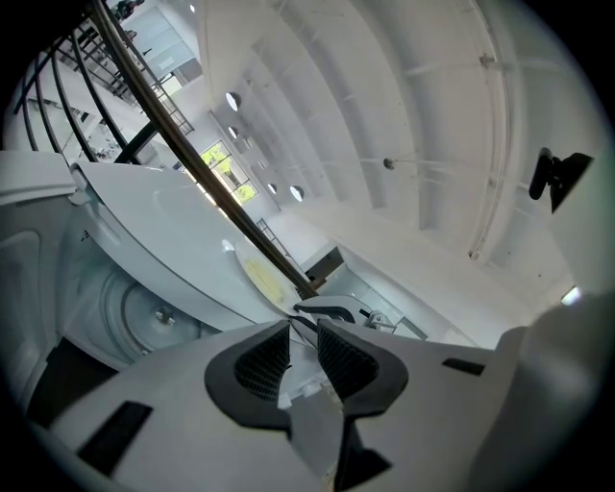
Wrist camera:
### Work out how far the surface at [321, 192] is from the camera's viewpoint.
Approximately 5.33 meters.

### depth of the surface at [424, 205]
2.40 meters from the camera.

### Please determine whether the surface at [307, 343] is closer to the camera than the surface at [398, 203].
yes

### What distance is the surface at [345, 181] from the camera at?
Maybe 3.95 meters.

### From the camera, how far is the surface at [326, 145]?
The camera is 3.50 meters from the surface at [326, 145].

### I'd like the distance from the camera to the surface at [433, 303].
About 1.98 meters.

